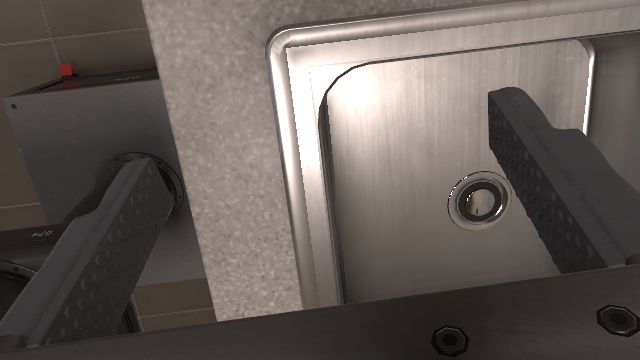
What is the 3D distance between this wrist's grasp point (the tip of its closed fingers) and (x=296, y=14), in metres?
0.25

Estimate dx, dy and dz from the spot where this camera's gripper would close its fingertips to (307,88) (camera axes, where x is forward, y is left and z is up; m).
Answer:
(0.238, 0.010, 0.068)

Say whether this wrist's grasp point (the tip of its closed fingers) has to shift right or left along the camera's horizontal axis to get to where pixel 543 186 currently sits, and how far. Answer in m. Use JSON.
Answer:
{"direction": "right", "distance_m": 0.052}

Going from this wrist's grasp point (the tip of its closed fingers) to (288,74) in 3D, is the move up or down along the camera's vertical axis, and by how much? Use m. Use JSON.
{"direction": "up", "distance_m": 0.079}

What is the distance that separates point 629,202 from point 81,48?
54.18 inches

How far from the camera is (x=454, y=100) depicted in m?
0.58

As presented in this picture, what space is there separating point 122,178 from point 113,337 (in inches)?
3.22

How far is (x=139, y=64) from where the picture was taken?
1.25 metres

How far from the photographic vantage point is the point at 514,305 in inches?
2.46

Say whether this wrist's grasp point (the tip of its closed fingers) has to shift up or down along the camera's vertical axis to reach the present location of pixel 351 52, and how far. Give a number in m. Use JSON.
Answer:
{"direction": "up", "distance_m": 0.097}

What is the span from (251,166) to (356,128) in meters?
0.21

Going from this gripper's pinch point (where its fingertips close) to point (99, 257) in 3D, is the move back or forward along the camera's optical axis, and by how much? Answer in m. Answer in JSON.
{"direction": "back", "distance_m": 0.035}

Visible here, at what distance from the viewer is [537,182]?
0.11m

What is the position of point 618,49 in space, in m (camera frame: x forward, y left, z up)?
(0.530, -0.345, 0.151)

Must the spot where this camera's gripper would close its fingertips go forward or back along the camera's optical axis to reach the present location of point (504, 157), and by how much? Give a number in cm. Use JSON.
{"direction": "back", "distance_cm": 2.0}

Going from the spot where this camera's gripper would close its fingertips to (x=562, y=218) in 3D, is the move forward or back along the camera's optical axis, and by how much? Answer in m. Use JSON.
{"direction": "back", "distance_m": 0.057}

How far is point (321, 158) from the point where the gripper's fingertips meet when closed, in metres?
0.26

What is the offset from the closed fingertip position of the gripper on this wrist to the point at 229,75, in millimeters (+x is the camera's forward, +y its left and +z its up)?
(232, 75, 78)

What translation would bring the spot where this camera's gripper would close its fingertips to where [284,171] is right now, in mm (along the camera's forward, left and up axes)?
(264, 31, -2)

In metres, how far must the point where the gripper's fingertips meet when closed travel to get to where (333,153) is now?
0.45
